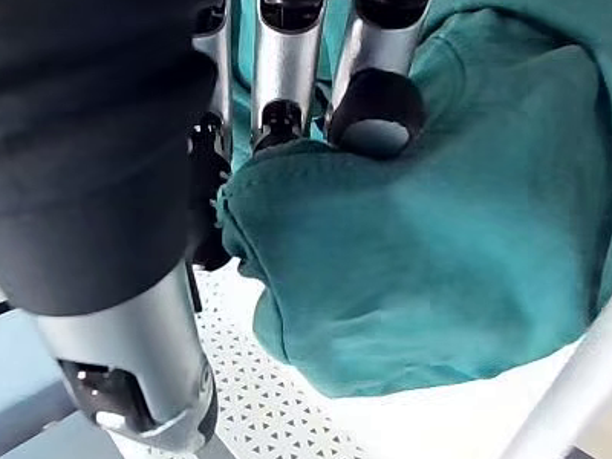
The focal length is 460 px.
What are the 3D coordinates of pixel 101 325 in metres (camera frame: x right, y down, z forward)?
(-0.027, 0.013, 0.060)

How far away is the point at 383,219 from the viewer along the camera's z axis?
108 mm

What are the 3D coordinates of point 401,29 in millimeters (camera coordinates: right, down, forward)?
(22, -47, 112)

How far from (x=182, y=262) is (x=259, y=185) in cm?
3.6

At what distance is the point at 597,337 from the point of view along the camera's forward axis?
14.6cm

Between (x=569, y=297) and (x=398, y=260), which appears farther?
(x=569, y=297)

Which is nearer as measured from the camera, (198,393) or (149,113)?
(149,113)

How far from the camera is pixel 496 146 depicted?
0.394 ft

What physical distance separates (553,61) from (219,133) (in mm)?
91

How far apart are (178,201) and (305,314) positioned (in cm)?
5.6

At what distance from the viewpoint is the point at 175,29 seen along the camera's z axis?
48mm

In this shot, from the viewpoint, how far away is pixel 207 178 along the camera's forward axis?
0.104 metres

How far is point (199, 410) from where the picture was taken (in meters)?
0.080

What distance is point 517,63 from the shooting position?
0.134m

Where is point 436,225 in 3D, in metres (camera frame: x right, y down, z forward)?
(0.029, -0.001, 0.114)

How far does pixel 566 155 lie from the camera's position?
0.131 meters

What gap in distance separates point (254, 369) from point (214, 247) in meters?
0.276

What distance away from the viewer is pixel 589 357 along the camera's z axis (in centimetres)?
15.0

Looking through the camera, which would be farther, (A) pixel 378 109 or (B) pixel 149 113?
(A) pixel 378 109

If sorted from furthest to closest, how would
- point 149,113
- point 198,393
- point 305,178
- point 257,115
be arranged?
1. point 257,115
2. point 305,178
3. point 198,393
4. point 149,113

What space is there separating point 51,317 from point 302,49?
9.9 cm

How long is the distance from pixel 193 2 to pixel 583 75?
0.123 meters

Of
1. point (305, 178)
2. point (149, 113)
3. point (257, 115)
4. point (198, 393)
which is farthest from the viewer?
point (257, 115)
